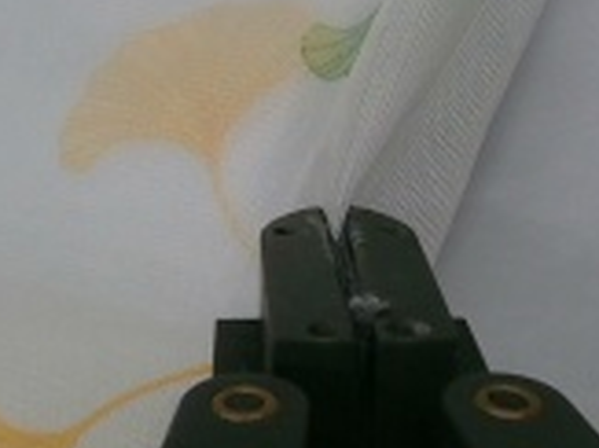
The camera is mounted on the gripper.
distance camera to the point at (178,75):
17 centimeters
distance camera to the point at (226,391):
7 centimeters
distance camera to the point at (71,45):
18 centimeters
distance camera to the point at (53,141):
17 centimeters
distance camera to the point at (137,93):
17 centimeters
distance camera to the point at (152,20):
18 centimeters
